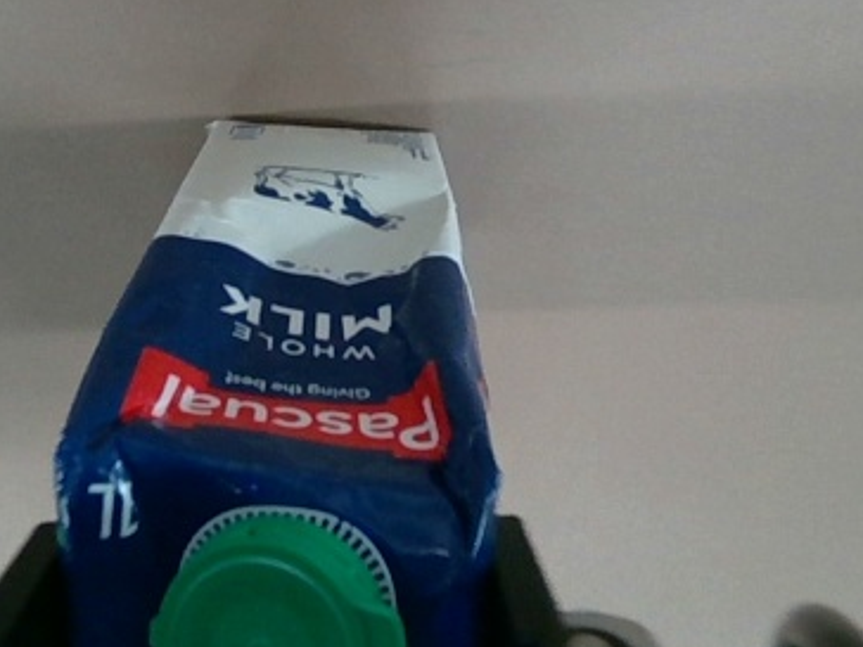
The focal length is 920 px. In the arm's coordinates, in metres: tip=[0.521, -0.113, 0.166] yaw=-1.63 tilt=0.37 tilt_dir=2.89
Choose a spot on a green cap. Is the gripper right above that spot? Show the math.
Green cap: pixel (278, 641)
Going straight down, the gripper lands at: (336, 171)
Error right in the picture ≈ 0.006 m (measured in the arm's xy plane; from this camera angle, the point appears left of the landing spot)
Error up in the picture ≈ 0.022 m (measured in the arm's xy plane; from this camera angle, the point appears below the landing spot)
Picture right, in the arm's axes = (cos(yaw), sin(yaw)) = (cos(-1.63), sin(-1.63)) = (-0.059, -0.998)
Picture up, in the arm's axes = (-sin(yaw), cos(yaw)) = (0.998, -0.059)
Move = error right × picture right + error up × picture up = 0.006 × (-0.059, -0.998) + 0.022 × (0.998, -0.059) = (0.022, -0.007) m
Target = tip + move = (0.521, -0.113) + (0.022, -0.007) = (0.543, -0.120) m
Distance to move = √(0.022² + (-0.007)²) = 0.023 m
Lined up (within 0.02 m)? 0.023 ≥ 0.02, so no
